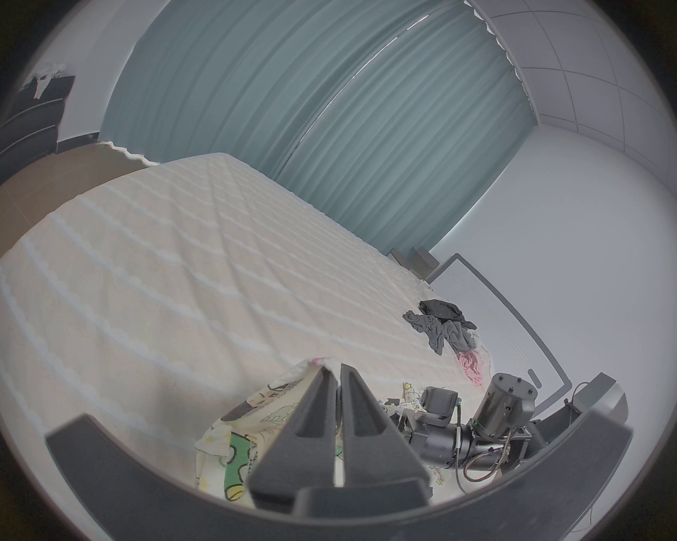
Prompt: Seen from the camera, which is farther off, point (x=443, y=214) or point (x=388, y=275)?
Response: Point (x=443, y=214) is farther.

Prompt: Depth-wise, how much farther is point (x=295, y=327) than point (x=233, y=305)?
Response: Around 6.3 cm, I think.

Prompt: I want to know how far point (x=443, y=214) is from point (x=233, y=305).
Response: Somewhere around 199.9 cm.

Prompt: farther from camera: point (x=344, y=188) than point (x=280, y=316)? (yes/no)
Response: Yes

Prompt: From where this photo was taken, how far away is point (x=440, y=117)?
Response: 107.9 cm or so.

